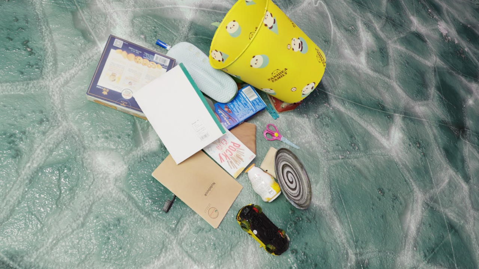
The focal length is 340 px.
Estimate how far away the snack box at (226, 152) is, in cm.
93.0
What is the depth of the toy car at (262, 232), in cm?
88.1
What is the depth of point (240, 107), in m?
0.978
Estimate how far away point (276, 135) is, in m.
1.054
